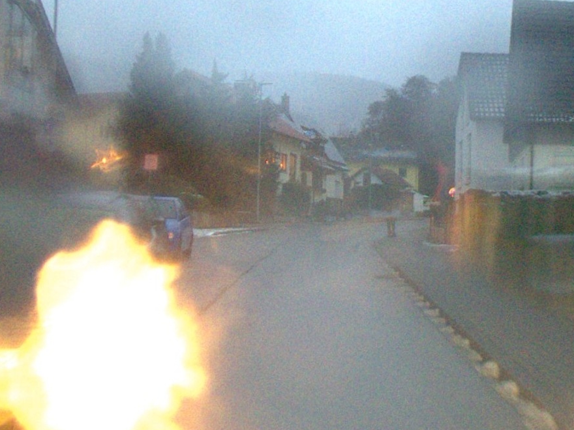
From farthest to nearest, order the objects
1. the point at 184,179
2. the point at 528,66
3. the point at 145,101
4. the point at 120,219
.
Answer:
the point at 145,101, the point at 184,179, the point at 528,66, the point at 120,219

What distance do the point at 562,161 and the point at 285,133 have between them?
140 ft

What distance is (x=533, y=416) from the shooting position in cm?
719

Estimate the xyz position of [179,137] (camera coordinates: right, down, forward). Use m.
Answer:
(-5.33, -3.67, 52.98)

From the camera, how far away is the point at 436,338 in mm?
11146

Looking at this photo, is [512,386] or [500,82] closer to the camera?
[512,386]

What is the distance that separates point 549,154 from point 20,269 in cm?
3257

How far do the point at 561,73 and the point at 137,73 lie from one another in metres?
27.3

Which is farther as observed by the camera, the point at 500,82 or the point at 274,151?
the point at 274,151

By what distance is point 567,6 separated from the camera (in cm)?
4123

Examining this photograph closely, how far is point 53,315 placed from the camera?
7085 mm

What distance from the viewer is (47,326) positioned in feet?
23.3

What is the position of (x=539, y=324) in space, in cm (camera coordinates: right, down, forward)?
(277, 115, 1141)

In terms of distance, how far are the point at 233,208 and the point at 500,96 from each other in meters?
20.4

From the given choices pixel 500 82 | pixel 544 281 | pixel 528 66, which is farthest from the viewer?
pixel 500 82

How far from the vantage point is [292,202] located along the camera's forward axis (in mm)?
75873

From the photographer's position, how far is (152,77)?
2215 inches

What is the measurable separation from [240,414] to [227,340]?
3.74m

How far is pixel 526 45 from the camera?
4007cm

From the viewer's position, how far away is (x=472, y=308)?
13.1 metres

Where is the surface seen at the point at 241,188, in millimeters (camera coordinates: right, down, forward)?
(-2683, -1517, 63771)

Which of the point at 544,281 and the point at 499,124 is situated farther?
the point at 499,124

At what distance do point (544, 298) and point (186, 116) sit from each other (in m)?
40.9
